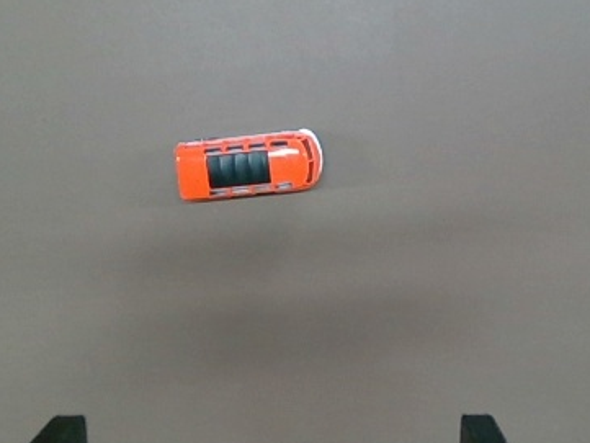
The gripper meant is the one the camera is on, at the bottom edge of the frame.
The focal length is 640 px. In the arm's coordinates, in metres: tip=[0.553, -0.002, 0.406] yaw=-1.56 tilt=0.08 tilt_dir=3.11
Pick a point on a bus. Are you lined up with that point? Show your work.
Bus: at (250, 167)
Going straight down, the gripper lands at: (304, 187)
Error right in the image: about -0.043 m
Error up in the image: about 0.018 m
Image right, in the arm's axes = (cos(yaw), sin(yaw)) = (cos(-1.56), sin(-1.56)) = (0.011, -1.000)
Image up, in the arm's axes = (-sin(yaw), cos(yaw)) = (1.000, 0.011)
Move = error right * image right + error up * image up = -0.043 * (0.011, -1.000) + 0.018 * (1.000, 0.011) = (0.018, 0.043) m
Target = tip + move = (0.553, -0.002) + (0.018, 0.043) = (0.571, 0.041) m
Distance to move = sqrt(0.018^2 + 0.043^2) = 0.047 m
Lined up (within 0.02 m)? 0.047 >= 0.02, so no
